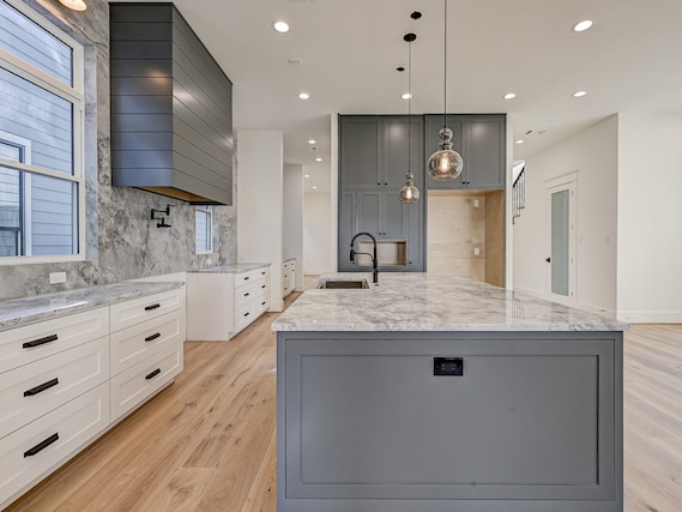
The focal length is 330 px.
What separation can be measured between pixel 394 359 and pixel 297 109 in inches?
174

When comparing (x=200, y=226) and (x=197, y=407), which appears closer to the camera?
(x=197, y=407)

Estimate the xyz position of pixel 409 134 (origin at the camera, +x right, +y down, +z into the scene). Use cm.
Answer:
(103, -183, 495)

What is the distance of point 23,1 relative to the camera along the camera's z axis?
2.13 metres

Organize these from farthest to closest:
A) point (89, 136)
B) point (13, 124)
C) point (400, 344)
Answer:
point (89, 136) > point (13, 124) > point (400, 344)

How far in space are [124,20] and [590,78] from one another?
15.9 ft

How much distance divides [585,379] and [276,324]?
1236mm

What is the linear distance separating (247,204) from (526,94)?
4.48 meters

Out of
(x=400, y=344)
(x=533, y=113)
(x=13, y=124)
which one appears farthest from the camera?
(x=533, y=113)

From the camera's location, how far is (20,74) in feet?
7.05

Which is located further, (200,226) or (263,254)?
(263,254)

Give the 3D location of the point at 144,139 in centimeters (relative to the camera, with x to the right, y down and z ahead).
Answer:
(-162, -96, 272)

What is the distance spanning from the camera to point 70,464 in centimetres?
181

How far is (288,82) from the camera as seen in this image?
3.98 m

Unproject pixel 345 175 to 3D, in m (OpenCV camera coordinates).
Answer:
(0.07, -1.22, 4.98)

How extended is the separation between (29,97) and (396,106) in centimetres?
389

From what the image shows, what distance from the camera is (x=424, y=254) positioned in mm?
4895

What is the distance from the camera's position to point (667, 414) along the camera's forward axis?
2.29 metres

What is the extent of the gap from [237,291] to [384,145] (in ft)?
9.84

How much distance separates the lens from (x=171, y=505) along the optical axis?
4.97ft

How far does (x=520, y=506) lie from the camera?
1.30 meters

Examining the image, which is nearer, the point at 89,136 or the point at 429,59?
the point at 89,136

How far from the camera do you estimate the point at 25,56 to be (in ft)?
7.22
